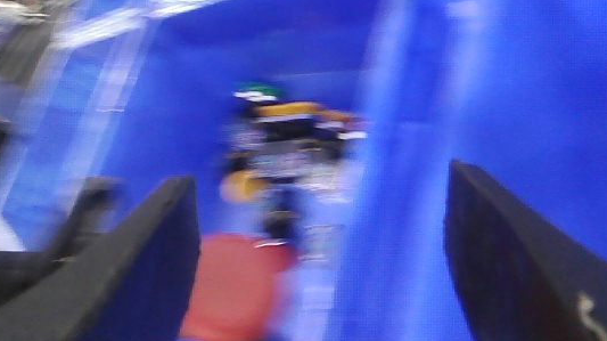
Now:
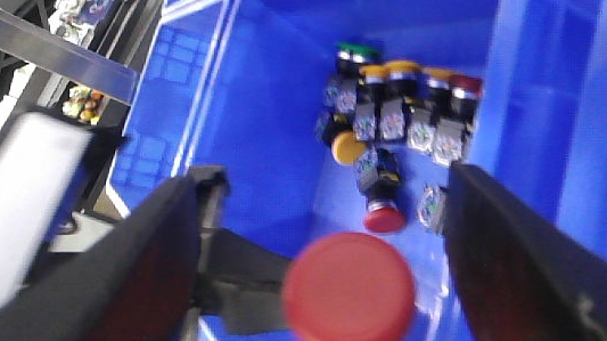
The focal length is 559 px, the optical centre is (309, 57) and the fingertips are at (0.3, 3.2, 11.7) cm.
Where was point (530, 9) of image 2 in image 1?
[402, 56]
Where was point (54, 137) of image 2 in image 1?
out of view
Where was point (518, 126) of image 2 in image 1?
[390, 155]
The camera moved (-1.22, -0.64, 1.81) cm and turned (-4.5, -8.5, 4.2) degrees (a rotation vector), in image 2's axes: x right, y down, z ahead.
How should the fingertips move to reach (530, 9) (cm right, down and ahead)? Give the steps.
Match in image 1: (402, 56)
Lens distortion: small
Without the rotation = (402, 56) rotated by (4.5, 8.5, -4.2) degrees = (489, 1)
Disparity in x = 489 − 530 = -41 px
Pixels from centre = 489 − 309 = 180 px
Depth = (focal length × move right − pixels from centre × move ahead) / disparity = (559 × (-1.22) − 180 × 1.81) / (-41) = (-681.98 − 325.8) / (-41) = -1007.78 / (-41) = 24.6 cm
Right of the camera = (x − centre x) × depth / focal length = (530 − 309) × 24.6 / 559 = 9.7 cm
Down from the camera = (y − centre y) × depth / focal length = (9 − 57) × 24.6 / 559 = -2.1 cm
Offset = (right, down, depth) − fingertips = (9.7, -2.1, 24.6) − (0.3, 3.2, 11.7) = (9.4, -5.3, 12.9) cm
Is that point where the fingertips would close? no
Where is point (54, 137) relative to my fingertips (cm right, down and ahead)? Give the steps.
Match in image 1: out of view, so can't triangulate
Depth by eye ≈ 20.3 cm
Right of the camera = (x − centre x) × depth / focal length = (54 − 309) × 20.3 / 559 = -9.3 cm
Down from the camera = (y − centre y) × depth / focal length = (137 − 57) × 20.3 / 559 = 2.9 cm
Offset = (right, down, depth) − fingertips = (-9.3, 2.9, 20.3) − (0.3, 3.2, 11.7) = (-9.6, -0.3, 8.6) cm
Is that point where the fingertips would close? no
